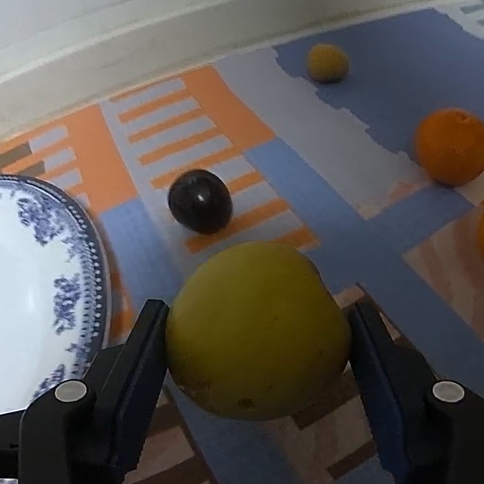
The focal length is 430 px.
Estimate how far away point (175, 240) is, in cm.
20.1
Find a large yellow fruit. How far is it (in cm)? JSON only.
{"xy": [257, 336], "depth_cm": 9.4}
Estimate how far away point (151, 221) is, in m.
0.210
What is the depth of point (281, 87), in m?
0.290
